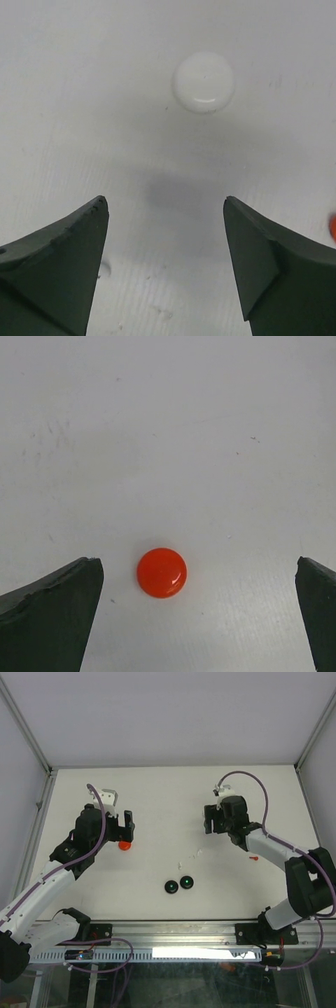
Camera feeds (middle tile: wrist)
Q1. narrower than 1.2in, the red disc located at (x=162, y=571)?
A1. No.

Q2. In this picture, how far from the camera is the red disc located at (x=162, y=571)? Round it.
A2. Approx. 0.32m.

